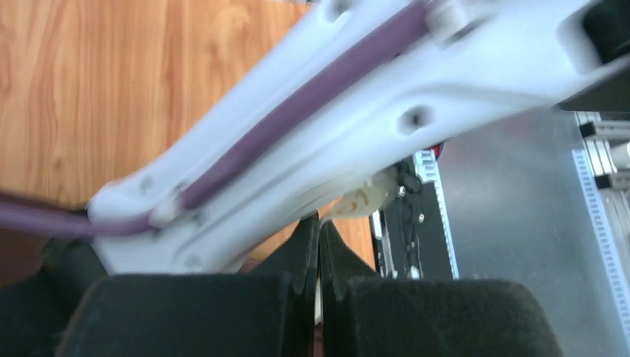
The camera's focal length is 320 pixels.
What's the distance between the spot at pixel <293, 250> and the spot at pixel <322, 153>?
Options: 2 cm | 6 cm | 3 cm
3 cm
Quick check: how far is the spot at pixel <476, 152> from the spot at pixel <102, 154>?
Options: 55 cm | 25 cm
55 cm
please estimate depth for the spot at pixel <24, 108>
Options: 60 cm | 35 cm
35 cm
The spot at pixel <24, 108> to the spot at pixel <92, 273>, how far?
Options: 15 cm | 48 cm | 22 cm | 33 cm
33 cm
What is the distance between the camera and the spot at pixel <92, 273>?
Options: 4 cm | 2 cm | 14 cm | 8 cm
14 cm
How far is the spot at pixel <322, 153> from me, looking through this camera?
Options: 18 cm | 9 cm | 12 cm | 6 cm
9 cm
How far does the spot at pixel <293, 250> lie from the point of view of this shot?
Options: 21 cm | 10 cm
10 cm
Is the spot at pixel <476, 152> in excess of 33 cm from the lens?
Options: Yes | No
Yes
